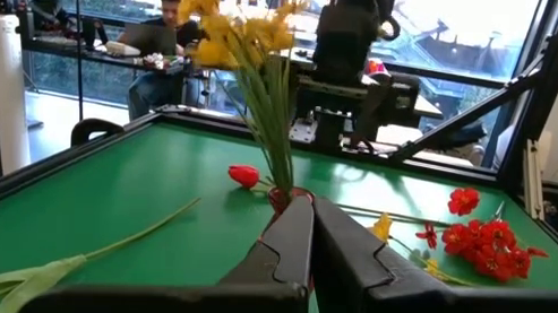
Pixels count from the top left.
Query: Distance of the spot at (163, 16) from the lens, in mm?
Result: 2421mm.
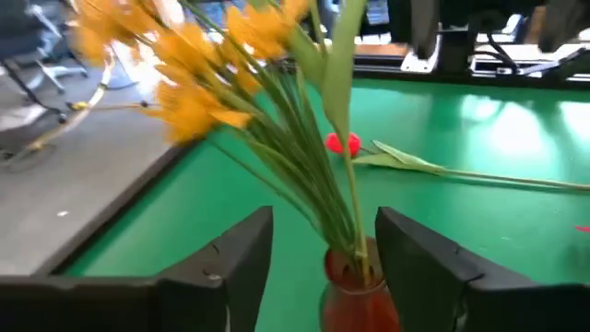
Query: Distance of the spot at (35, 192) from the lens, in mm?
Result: 1907mm.
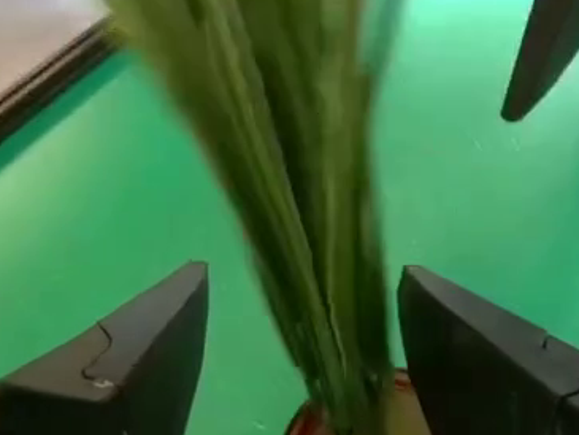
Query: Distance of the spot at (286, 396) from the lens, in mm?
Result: 211mm.
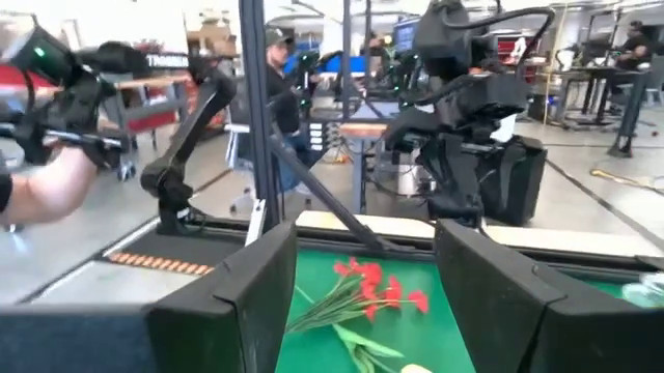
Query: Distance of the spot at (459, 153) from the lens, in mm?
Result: 380mm.
